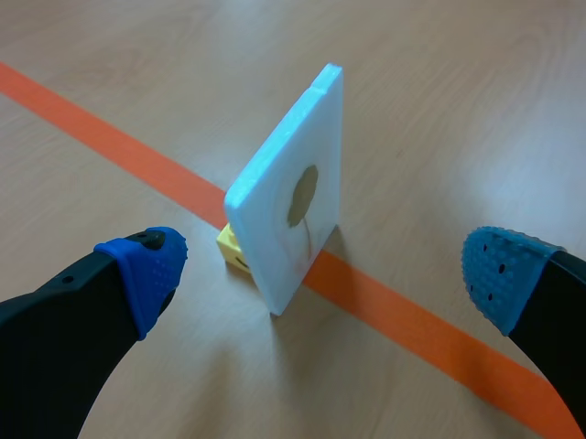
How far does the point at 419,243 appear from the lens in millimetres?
162

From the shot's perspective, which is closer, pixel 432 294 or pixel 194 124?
pixel 432 294

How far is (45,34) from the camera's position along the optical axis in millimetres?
253

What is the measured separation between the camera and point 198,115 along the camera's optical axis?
0.679ft

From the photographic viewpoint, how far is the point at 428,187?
177 millimetres

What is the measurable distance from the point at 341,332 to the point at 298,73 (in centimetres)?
16.0

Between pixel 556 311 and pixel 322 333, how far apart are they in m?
0.084

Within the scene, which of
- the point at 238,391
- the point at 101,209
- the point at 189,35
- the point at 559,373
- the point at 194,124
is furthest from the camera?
the point at 189,35

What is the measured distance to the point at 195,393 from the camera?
13.3 centimetres

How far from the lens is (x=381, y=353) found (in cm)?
13.9

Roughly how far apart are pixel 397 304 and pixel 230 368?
0.072m

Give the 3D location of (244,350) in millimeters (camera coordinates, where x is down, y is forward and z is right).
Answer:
(49, 141, -20)

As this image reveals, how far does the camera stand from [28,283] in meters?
0.158

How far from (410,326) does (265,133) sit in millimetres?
123

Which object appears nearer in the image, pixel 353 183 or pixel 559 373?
pixel 559 373

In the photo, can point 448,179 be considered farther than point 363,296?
Yes

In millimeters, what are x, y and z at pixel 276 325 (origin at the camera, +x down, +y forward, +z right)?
(40, 145, -8)

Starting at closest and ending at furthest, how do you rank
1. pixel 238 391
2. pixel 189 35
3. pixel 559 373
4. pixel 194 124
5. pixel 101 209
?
pixel 559 373 < pixel 238 391 < pixel 101 209 < pixel 194 124 < pixel 189 35

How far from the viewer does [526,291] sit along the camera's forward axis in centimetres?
8.4

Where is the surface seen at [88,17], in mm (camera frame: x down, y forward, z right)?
(-154, 262, -153)

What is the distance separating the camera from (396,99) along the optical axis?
8.22 inches

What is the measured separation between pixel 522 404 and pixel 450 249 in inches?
2.52

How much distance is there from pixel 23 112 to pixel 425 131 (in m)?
0.235
